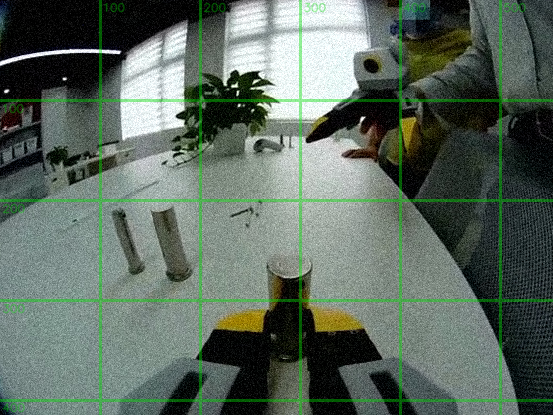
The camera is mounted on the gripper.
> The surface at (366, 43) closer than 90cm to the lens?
No
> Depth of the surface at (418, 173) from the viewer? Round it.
60cm
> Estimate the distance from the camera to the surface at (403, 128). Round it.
20cm
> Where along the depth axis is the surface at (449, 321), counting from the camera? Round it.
11cm
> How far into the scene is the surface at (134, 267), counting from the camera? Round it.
18cm
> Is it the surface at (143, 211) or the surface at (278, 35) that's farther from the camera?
The surface at (278, 35)
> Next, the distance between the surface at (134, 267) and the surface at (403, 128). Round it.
31cm
